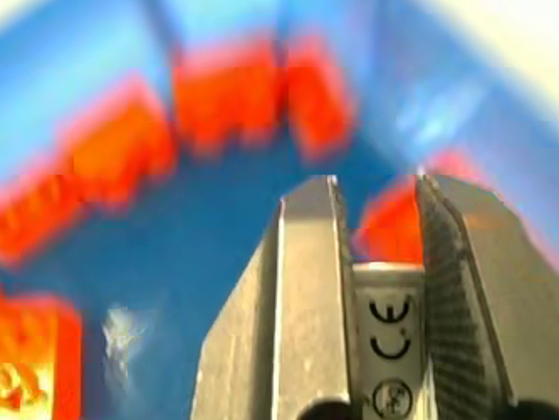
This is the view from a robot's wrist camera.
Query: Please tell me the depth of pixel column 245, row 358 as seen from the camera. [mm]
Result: 66mm
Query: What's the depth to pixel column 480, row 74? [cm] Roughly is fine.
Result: 14cm
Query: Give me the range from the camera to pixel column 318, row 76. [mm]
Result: 187mm
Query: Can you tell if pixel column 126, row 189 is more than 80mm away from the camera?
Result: yes
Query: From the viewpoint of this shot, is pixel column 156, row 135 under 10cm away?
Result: no
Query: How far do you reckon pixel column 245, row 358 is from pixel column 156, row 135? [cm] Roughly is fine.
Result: 13cm
